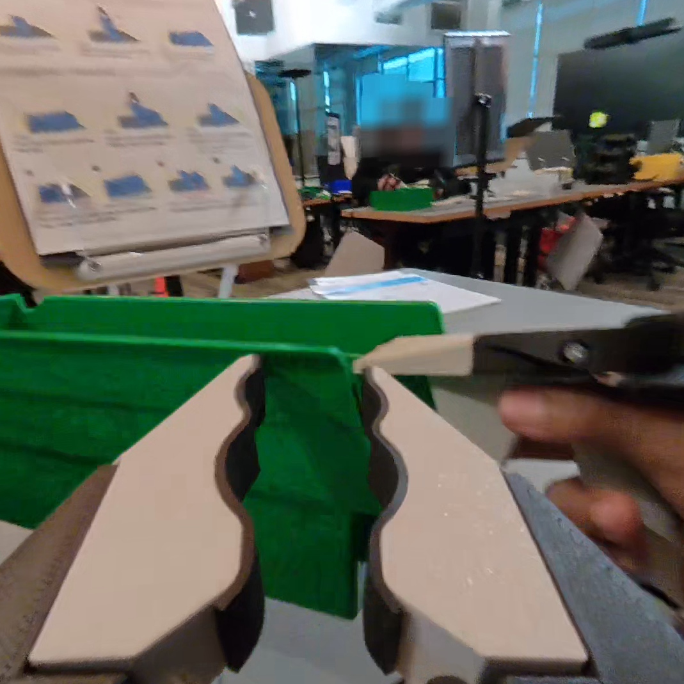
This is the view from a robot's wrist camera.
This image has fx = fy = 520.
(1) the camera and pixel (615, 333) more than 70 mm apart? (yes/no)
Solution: Yes
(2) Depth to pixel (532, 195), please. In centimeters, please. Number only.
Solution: 329.4
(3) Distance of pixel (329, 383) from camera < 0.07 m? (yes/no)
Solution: No
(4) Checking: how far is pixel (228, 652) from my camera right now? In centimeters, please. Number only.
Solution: 6.6
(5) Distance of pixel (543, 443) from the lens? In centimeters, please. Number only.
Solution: 20.3
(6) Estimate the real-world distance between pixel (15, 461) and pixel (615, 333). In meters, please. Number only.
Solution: 0.238
